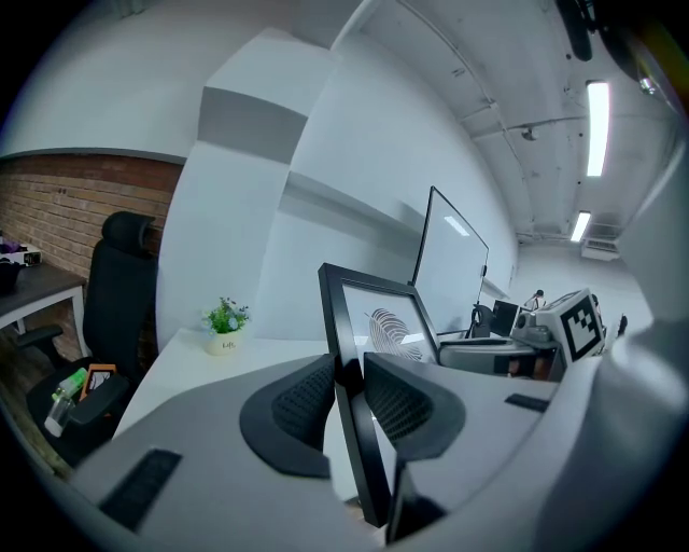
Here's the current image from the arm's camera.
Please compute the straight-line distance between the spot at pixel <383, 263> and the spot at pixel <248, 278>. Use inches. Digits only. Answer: 33.1
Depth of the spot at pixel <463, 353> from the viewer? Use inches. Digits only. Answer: 5.4
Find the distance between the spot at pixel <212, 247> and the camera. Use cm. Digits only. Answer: 48.9
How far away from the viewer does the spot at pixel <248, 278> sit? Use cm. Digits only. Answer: 56.4
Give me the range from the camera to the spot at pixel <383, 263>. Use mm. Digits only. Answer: 1109
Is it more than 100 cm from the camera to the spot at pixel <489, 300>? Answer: Yep.
